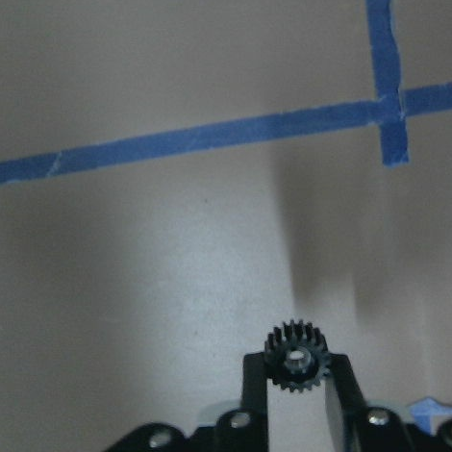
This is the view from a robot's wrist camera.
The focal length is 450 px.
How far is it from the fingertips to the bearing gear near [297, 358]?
1.2 centimetres
